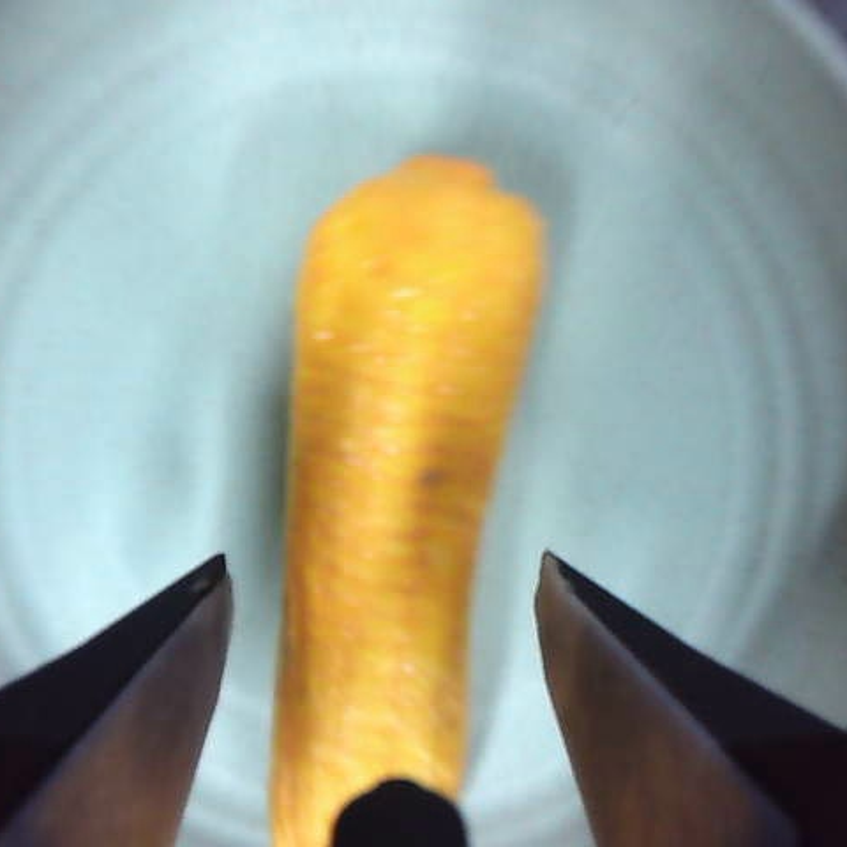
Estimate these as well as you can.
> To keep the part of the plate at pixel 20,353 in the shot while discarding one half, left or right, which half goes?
right
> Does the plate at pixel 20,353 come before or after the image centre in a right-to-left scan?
after
